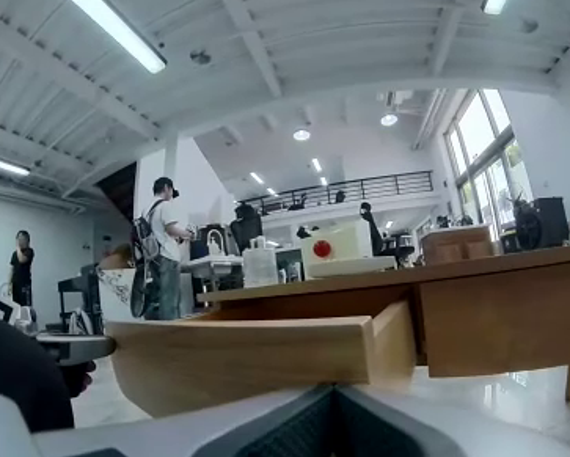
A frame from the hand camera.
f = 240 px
Looking at this photo, is pixel column 420, row 52 farther from the camera than pixel column 181, row 159? Return a boolean.
Answer:
False
I'm trying to tell which is farther from the camera, pixel column 517, row 121 or pixel column 465, row 209.
Answer:
pixel column 465, row 209
Which one is less deep in the scene, pixel column 313, row 197 or pixel column 529, row 159?
Answer:
pixel column 529, row 159
how far away is pixel column 448, row 355 from the camera in this shot
I need it in cm. Just the number.
Answer:
20
How far is it from pixel column 313, row 197 over to pixel column 448, row 355 in cm? Just the number.
Answer:
697
